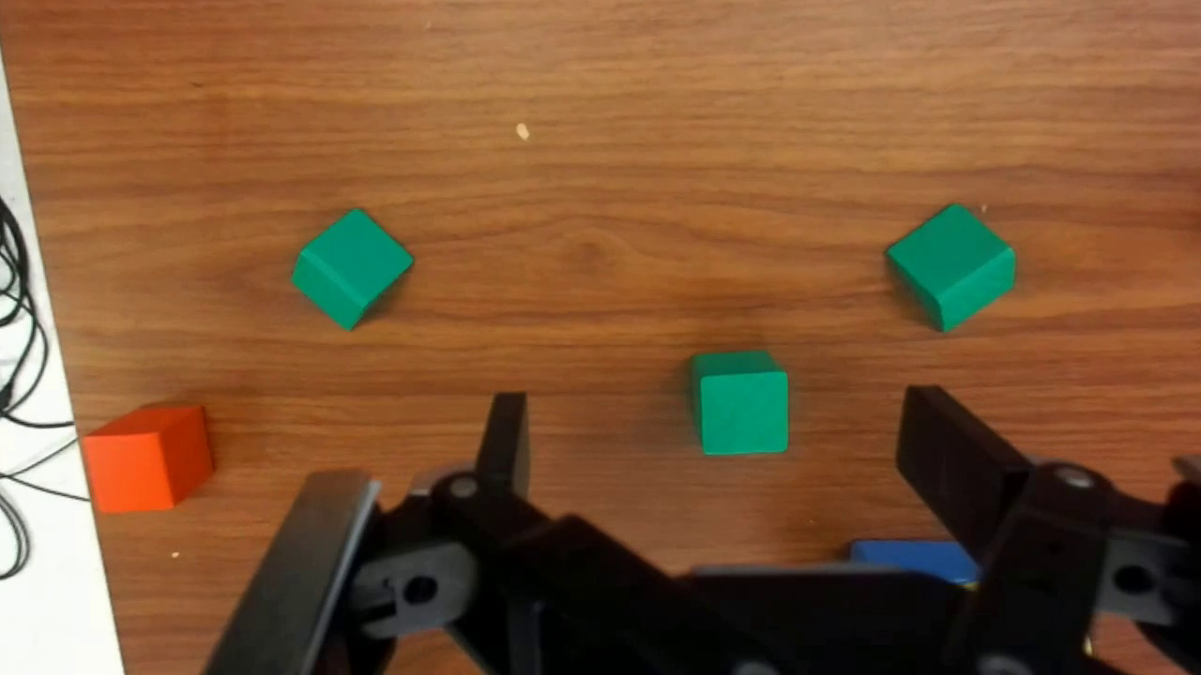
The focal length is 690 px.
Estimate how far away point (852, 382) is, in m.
0.270
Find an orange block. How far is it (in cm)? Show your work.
Position in the image: (147, 457)
Edges: (139, 410), (157, 509)
Size in pixels = √((157 − 139)² + (509 − 410)²) = 101 px
Actual size ≈ 4.0 cm
Depth = focal length × actual size / size in pixels = 690 × 4.0 / 101 = 27.3 cm
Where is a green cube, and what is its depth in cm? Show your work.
Position in the image: (352, 261)
Edges: (314, 302), (382, 230)
Size in pixels = √((382 − 314)² + (302 − 230)²) = 99 px
Actual size ≈ 3.6 cm
Depth = focal length × actual size / size in pixels = 690 × 3.6 / 99 = 25.1 cm
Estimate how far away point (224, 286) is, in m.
0.269
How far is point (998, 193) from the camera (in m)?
0.251
